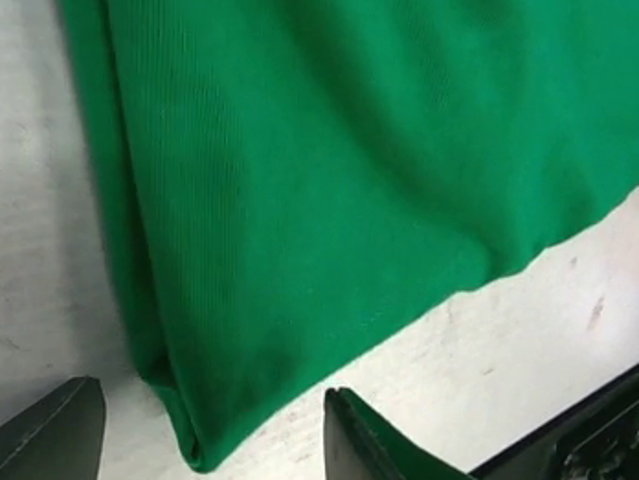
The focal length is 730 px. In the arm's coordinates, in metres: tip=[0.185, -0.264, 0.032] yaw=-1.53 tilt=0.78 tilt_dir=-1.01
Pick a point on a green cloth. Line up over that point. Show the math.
Green cloth: pixel (369, 83)
Going straight down, the gripper lands at: (193, 388)
Gap right in the picture ≈ 0.043 m
Gap up in the picture ≈ 0.057 m
Picture right, in the arm's axes = (cos(yaw), sin(yaw)) = (cos(-1.53), sin(-1.53)) = (0.041, -0.999)
Picture up, in the arm's axes = (-sin(yaw), cos(yaw)) = (0.999, 0.041)
Move = gap right · picture right + gap up · picture up = 0.043 · (0.041, -0.999) + 0.057 · (0.999, 0.041) = (0.059, -0.041) m
Goal = tip + move = (0.185, -0.264) + (0.059, -0.041) = (0.244, -0.305) m
Distance to move = √(0.059² + (-0.041)²) = 0.072 m
Lined up to begin with (within 0.02 m)? 0.072 ≥ 0.02, so no
